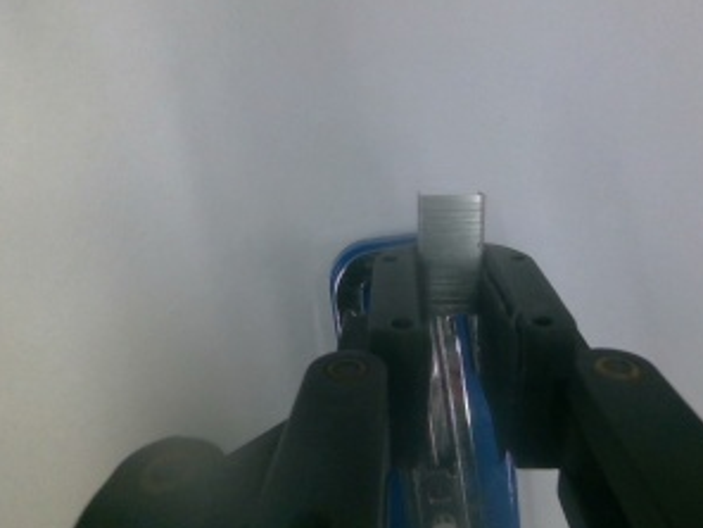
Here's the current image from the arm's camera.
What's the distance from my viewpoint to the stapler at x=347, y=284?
17.7 cm.
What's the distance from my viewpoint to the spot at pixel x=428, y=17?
18.6 cm.
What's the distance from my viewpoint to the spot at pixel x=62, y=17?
20.3 cm.
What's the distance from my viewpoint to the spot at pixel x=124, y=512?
5.5 cm.
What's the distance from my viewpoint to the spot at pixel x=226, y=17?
19.5 cm.
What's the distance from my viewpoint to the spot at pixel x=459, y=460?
15.7 cm.
